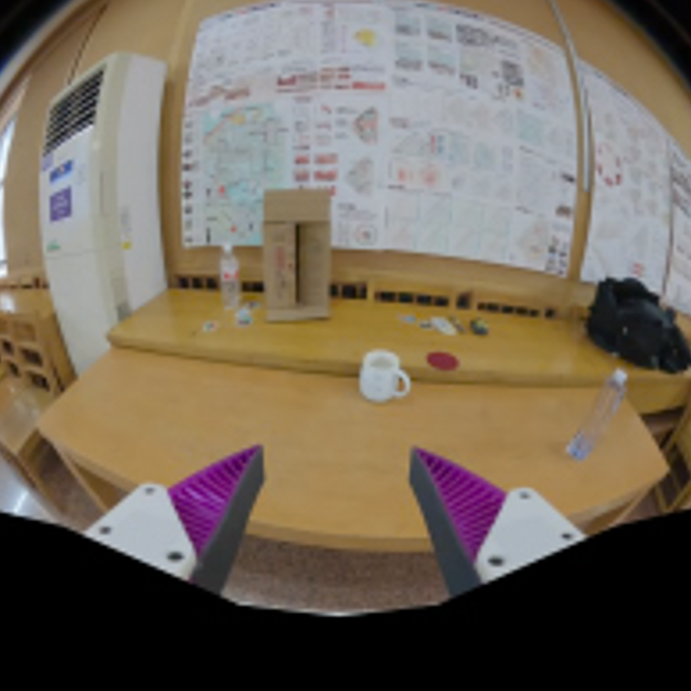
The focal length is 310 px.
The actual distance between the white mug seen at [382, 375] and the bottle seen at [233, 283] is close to 63.5 centimeters.
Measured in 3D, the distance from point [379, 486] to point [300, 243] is 78.5 centimeters.
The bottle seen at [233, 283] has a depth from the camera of 101.3 centimeters.
